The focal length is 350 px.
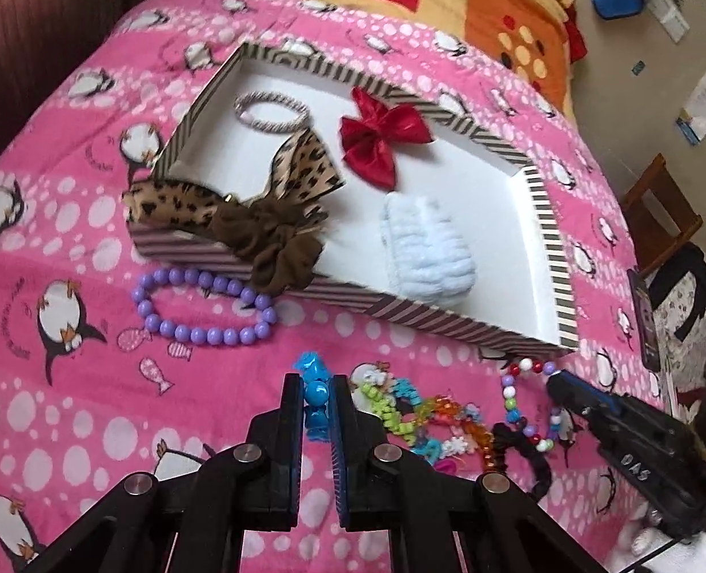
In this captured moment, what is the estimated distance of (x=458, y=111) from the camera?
0.386 metres

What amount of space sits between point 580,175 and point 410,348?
1.483ft

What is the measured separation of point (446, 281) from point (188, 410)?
6.55 inches

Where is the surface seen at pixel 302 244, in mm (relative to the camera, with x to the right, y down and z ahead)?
(-24, -20, 166)

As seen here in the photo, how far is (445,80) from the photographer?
391 mm

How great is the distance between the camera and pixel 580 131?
78.9cm

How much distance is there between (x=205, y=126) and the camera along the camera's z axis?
0.757ft

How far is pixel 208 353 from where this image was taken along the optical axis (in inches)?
6.99

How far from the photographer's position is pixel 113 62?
22.6 cm

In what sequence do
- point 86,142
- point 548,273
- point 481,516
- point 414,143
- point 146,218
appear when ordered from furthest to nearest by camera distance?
point 414,143 > point 548,273 > point 86,142 > point 146,218 > point 481,516

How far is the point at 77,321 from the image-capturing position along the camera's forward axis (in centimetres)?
15.2

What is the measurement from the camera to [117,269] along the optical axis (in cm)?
17.3

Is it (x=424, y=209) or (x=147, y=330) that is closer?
(x=147, y=330)

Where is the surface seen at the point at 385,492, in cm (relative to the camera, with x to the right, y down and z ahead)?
(0.8, 4.4, 6.7)

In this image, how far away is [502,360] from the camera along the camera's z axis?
25.5cm

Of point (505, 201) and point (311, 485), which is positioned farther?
point (505, 201)

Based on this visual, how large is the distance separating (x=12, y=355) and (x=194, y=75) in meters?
0.278

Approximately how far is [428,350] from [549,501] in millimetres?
177

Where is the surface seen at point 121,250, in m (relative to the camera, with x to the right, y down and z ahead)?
(-0.138, -0.024, 0.179)

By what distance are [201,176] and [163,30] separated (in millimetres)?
224

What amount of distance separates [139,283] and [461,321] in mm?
193

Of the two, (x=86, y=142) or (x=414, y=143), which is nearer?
(x=86, y=142)

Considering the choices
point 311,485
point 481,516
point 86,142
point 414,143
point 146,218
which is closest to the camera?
point 481,516
